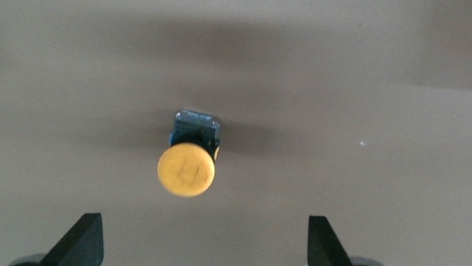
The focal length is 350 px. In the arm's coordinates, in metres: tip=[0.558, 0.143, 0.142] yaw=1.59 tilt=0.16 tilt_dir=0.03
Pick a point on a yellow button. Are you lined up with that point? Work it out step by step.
Yellow button: pixel (186, 168)
Spot straight below the gripper: (216, 131)
Gap right in the picture ≈ -0.018 m
Gap up in the picture ≈ -0.007 m
Picture right, in the arm's axes = (cos(yaw), sin(yaw)) = (cos(1.59), sin(1.59)) = (-0.019, 1.000)
Picture up, in the arm's axes = (-sin(yaw), cos(yaw)) = (-1.000, -0.019)
Move = gap right * picture right + gap up * picture up = -0.018 * (-0.019, 1.000) + (-0.007) * (-1.000, -0.019) = (0.007, -0.018) m
New position = tip + move = (0.558, 0.143) + (0.007, -0.018) = (0.565, 0.125) m
Length of the move = sqrt(0.007^2 + (-0.018)^2) = 0.019 m
Lined up (within 0.02 m)? 0.019 < 0.02, so yes
